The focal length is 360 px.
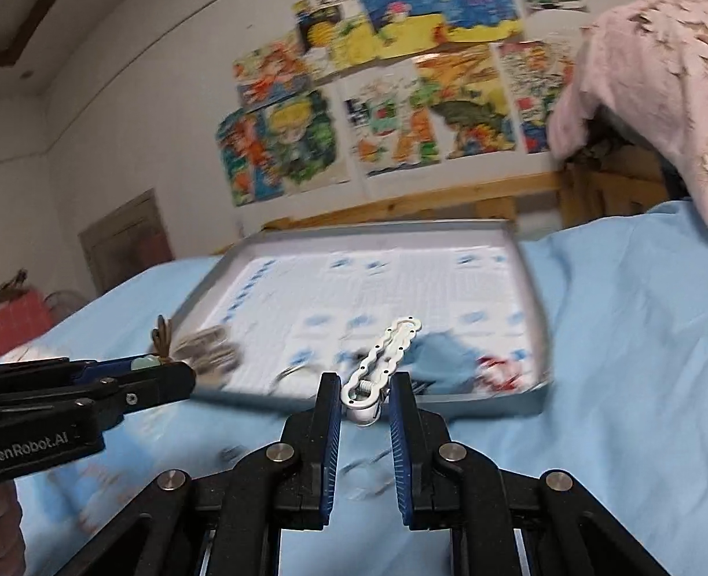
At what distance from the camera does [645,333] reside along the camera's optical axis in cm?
18.2

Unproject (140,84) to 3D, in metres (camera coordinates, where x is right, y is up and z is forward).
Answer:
(-1.033, 0.984, 1.284)

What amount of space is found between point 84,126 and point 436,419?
7.719 feet

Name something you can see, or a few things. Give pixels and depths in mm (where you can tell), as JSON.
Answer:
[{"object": "white wavy hair clip", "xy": [386, 354]}, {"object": "tray", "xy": [536, 308], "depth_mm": 259}]

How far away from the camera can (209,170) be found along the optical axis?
4.368ft

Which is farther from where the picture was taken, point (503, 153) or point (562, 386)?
point (503, 153)

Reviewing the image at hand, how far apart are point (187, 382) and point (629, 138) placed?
2.470 ft

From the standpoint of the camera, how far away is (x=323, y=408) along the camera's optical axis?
0.100m

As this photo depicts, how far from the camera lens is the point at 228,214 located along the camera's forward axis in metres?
1.381

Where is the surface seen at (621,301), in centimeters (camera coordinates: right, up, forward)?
(21.7, -1.0, 23.0)

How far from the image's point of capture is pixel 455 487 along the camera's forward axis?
0.066 metres

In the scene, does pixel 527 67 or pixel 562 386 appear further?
pixel 527 67

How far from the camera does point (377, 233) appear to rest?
16.87 inches

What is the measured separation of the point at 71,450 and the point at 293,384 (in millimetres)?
212

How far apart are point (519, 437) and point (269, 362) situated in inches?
8.44

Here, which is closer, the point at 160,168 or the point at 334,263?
the point at 334,263

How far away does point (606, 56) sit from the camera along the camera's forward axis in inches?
14.72

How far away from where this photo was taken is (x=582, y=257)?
1.009 ft
